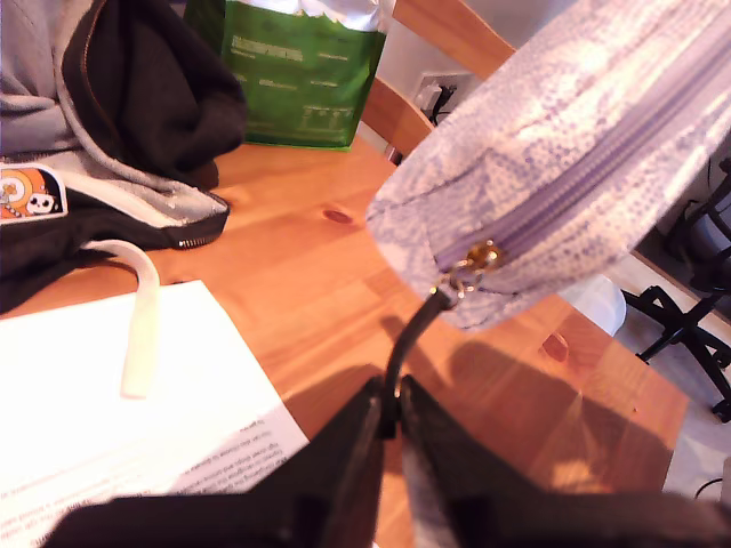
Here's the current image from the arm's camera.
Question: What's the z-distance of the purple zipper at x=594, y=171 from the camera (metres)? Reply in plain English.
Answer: The purple zipper at x=594, y=171 has a depth from the camera of 0.124 meters.

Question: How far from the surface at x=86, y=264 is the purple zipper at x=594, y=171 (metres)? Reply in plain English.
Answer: The actual distance between the purple zipper at x=594, y=171 and the surface at x=86, y=264 is close to 0.316 meters.

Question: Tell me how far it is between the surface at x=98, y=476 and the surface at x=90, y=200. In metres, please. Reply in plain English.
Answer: The 3D distance between the surface at x=98, y=476 and the surface at x=90, y=200 comes to 0.197 meters.

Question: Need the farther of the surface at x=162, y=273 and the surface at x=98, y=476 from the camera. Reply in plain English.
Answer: Out of the surface at x=162, y=273 and the surface at x=98, y=476, the one further from the camera is the surface at x=162, y=273.

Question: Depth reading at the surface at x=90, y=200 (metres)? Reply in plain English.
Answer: Seen from the camera, the surface at x=90, y=200 lies at a depth of 0.358 meters.

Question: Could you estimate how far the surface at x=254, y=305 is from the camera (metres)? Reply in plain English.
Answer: The surface at x=254, y=305 appears at a camera distance of 0.365 meters.

